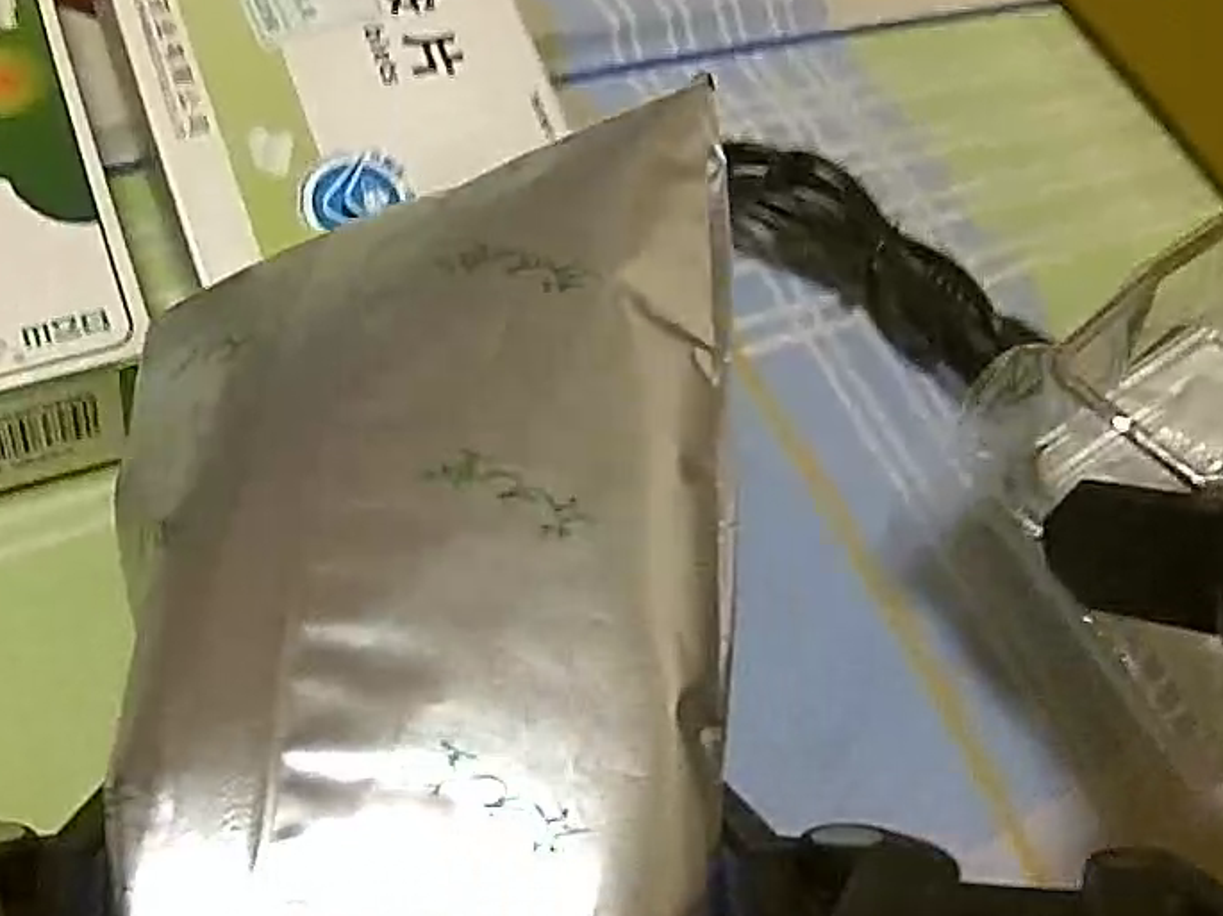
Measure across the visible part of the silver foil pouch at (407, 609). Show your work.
Actual size ≈ 5.5 cm
Opposite edges: (135, 606), (724, 613)
Apparent size = √((724 − 135)² + (613 − 606)²) = 589 px
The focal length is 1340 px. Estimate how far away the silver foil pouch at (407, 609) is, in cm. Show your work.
Distance = focal length × actual size ÷ apparent size = 1340 × 5.5 ÷ 589 = 12.5 cm
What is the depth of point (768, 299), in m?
0.250
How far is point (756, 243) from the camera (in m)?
0.255
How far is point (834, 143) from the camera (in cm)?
27.5
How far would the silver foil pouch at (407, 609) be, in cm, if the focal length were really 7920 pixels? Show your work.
Distance = focal length × actual size ÷ apparent size = 7920 × 5.5 ÷ 589 = 74.0 cm
